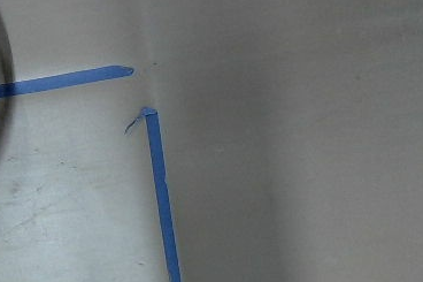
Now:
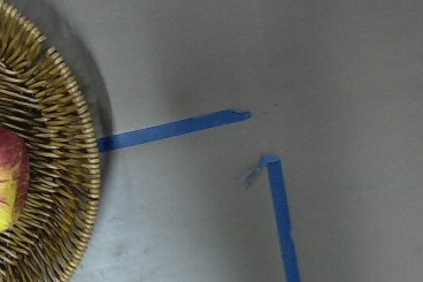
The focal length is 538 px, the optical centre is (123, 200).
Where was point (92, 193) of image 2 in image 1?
out of view
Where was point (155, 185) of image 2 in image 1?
[48, 130]
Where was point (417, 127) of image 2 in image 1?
[269, 92]
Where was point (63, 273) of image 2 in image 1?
out of view
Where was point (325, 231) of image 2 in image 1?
[193, 179]
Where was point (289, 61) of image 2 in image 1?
[164, 27]
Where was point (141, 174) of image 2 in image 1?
[36, 118]
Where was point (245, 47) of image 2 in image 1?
[127, 12]
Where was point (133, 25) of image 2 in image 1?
out of view
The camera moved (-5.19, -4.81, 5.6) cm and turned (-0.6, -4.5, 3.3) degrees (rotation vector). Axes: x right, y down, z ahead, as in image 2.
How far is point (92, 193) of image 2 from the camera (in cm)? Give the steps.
Match in image 1: out of view, so can't triangulate
Depth by eye ≈ 34.3 cm
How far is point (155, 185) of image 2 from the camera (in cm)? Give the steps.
Match in image 1: (48, 130)
Lens distortion: small
With the camera's turn undone = (48, 130) rotated by (0.6, 4.5, -3.3) degrees = (87, 128)
Disparity in x = 87 − 155 = -68 px
Pixels from centre = 87 − 123 = -36 px
Depth = (focal length × move right − pixels from centre × move ahead) / disparity = (538 × (-5.19) − (-36) × 5.6) / (-68) = (-2792.22 − (-201.6)) / (-68) = -2590.62 / (-68) = 38.1 cm
